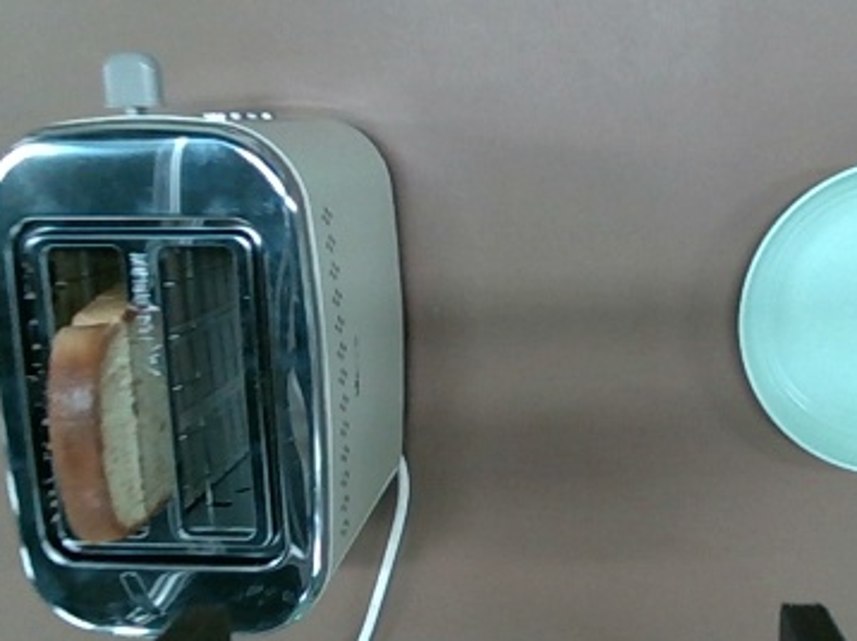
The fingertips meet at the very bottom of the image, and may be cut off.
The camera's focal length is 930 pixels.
(1) Could you tell me how far to the left or right the toaster located at (238,228) is from the fingers, in centimeters?
Solution: Left by 13.6cm.
(2) How much distance separates the camera from the toaster located at (238,228), in centimeters?
Solution: 40.9cm.
(3) In the wrist cam view, is the toaster located at (238,228) up or down from where the gripper points, and by how much, in centimeters?
Solution: Up by 6.0cm.
